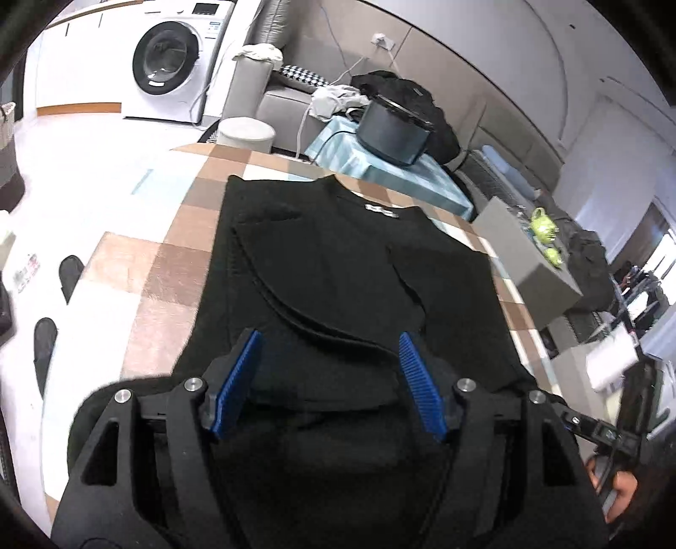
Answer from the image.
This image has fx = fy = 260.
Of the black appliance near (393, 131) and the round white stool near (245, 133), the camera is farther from the round white stool.
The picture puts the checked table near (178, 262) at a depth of 25.7 cm.
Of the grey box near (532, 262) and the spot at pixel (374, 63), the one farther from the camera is the spot at pixel (374, 63).
